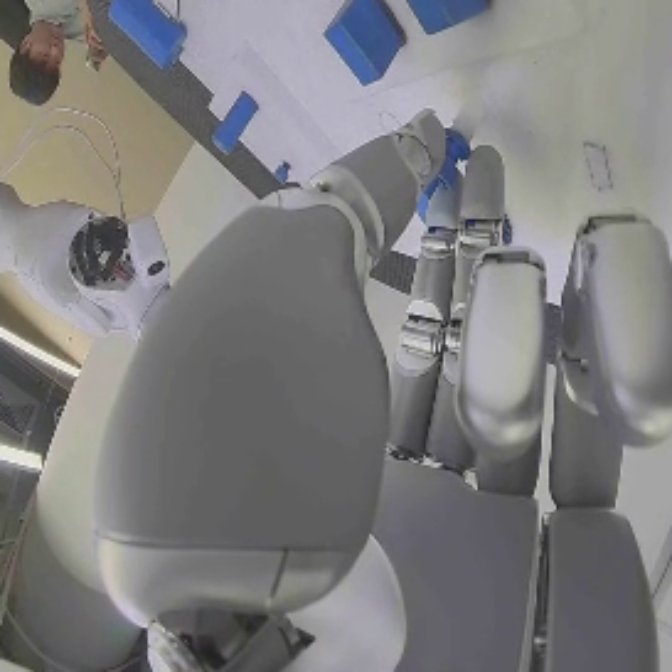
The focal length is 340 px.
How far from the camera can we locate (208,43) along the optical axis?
19.6cm

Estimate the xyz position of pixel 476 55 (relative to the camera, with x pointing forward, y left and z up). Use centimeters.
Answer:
(7.8, -4.1, 6.5)

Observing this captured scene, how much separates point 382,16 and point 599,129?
0.07 meters

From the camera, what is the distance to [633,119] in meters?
0.06

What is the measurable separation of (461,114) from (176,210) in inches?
60.15

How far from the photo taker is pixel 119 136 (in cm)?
146.6

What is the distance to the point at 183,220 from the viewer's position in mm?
1366

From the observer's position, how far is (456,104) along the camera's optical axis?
4.30 inches

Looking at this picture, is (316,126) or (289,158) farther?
(289,158)

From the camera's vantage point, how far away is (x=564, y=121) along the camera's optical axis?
3.23 inches

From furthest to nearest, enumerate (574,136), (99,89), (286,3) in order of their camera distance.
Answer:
(99,89) → (286,3) → (574,136)

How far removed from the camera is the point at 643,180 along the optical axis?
75 mm

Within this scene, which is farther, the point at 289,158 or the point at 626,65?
the point at 289,158

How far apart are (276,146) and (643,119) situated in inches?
9.89

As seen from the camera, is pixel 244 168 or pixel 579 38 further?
pixel 244 168

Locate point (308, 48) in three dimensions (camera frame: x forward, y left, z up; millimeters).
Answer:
(133, 15, 107)

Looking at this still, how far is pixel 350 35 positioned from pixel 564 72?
6.5 cm

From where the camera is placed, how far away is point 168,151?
158.0 centimetres

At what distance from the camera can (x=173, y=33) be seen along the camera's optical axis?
0.624 ft

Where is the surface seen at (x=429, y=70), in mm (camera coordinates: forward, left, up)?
(95, -31, 71)

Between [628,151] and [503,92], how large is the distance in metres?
0.04

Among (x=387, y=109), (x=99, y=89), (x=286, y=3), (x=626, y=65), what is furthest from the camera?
(x=99, y=89)
